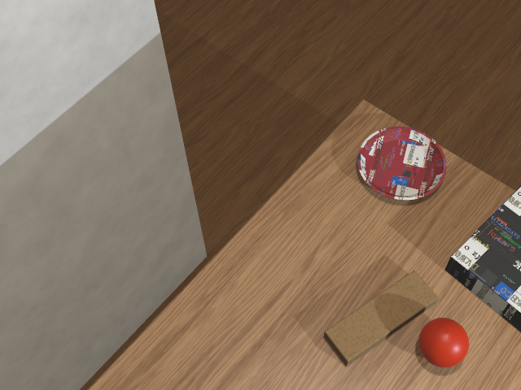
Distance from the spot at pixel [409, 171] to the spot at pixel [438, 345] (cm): 20
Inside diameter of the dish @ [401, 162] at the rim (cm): 8
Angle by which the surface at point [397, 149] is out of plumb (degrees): 90
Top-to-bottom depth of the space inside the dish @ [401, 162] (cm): 1
